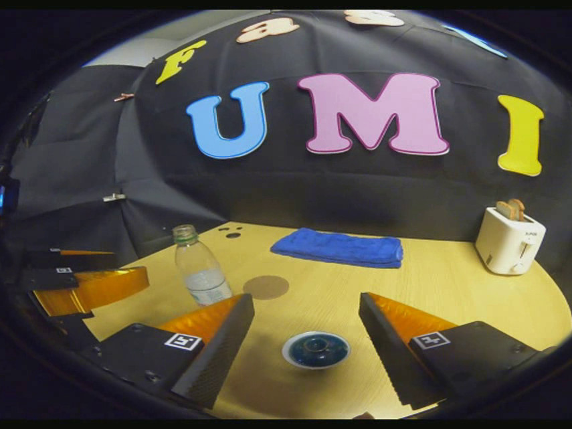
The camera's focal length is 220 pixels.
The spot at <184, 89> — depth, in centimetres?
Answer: 65.9
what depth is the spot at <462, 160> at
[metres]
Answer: 0.416
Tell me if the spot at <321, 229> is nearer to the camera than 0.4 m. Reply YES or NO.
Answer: NO
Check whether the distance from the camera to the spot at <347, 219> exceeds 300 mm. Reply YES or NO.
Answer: YES
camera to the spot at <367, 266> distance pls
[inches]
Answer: 19.7
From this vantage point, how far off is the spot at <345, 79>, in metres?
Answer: 0.461
